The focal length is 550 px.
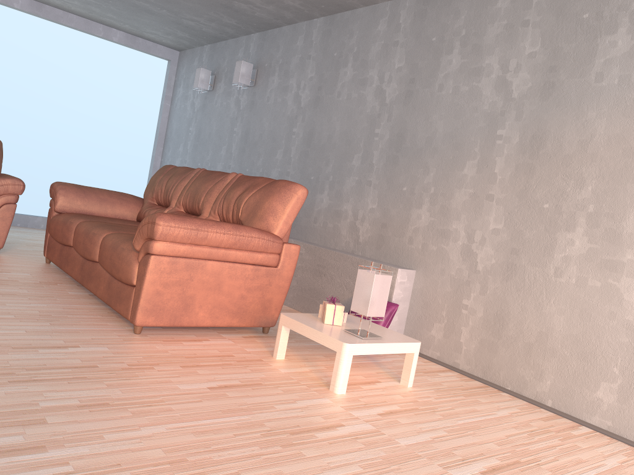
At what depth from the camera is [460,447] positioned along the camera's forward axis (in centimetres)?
216

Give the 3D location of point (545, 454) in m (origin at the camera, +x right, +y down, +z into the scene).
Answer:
(0.94, 0.89, 2.26)

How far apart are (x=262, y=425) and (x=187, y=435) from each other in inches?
11.8

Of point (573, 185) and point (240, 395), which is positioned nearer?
point (240, 395)

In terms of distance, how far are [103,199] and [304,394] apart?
2791mm

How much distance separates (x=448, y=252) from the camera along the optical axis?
3.50 m

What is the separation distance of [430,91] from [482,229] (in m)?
1.07

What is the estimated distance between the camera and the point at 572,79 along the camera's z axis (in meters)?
3.00

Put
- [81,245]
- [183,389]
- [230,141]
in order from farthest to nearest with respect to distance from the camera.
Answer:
[230,141] > [81,245] > [183,389]

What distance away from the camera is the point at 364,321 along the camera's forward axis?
123 inches

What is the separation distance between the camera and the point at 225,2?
488 centimetres

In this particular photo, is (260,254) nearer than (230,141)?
Yes

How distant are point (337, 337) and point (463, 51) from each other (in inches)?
84.2

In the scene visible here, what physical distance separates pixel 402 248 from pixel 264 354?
134 cm

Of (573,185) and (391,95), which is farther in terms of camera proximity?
(391,95)

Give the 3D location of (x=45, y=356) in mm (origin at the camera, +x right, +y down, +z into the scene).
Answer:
(-1140, 501, 2306)

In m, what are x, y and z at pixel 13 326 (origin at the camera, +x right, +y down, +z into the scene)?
(-1.45, 0.43, 2.62)

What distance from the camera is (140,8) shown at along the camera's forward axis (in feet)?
18.1

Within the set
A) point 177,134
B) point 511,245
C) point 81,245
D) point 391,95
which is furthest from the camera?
point 177,134

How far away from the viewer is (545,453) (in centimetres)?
227

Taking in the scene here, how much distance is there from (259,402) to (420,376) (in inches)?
46.7

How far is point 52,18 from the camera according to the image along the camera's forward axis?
608 centimetres

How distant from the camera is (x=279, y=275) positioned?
3296 millimetres
